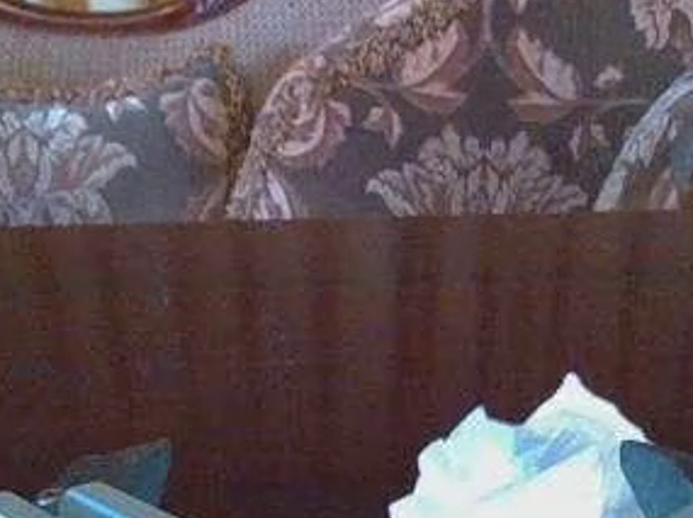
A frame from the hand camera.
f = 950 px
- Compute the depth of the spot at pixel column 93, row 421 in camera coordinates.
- I'd estimate 12.8 inches.
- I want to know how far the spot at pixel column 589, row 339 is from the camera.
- Maybe 14.3 inches.
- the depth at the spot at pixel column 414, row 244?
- I'd say 17.4 inches.
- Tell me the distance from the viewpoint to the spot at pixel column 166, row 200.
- I'd estimate 54.9 inches.
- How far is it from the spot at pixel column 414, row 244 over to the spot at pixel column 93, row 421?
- 7.0 inches or so.
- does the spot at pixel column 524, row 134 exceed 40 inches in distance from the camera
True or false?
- True
